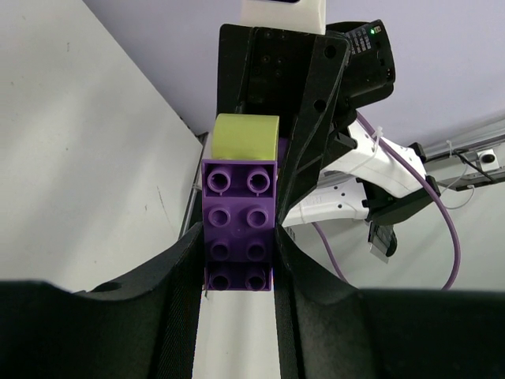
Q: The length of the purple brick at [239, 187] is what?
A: I'd guess 56 mm.
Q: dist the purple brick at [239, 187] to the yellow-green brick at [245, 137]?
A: My estimate is 26 mm.
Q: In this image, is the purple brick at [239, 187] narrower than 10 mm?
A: Nope.
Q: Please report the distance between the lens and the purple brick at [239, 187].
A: 129 mm from the camera.
